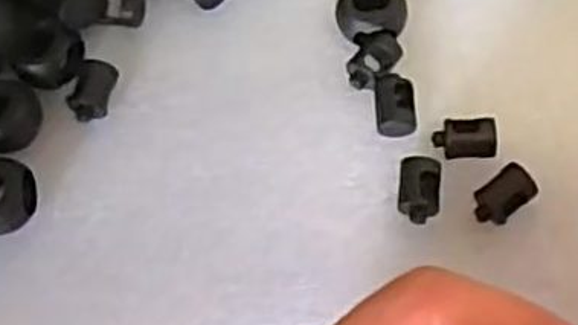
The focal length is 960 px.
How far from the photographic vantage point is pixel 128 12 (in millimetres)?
246

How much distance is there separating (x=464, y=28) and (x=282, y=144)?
5.5 cm

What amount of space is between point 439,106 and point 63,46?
9.3 cm

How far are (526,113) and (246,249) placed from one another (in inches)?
2.95

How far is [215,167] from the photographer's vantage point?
9.15 inches

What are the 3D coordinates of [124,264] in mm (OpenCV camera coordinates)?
(-38, 23, 225)

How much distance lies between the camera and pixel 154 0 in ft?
0.816

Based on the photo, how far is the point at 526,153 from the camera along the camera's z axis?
0.740 ft

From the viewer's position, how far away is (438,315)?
137 mm

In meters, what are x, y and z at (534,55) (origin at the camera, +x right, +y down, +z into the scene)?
(0.061, -0.027, 0.236)

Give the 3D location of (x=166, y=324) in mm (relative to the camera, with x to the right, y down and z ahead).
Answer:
(-27, 36, 220)

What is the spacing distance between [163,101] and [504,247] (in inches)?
3.56

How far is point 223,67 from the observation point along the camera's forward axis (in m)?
0.242

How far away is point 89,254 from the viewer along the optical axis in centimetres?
22.5

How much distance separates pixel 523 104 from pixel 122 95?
3.90 inches

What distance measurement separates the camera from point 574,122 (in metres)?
0.230

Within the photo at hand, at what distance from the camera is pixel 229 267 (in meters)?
0.225
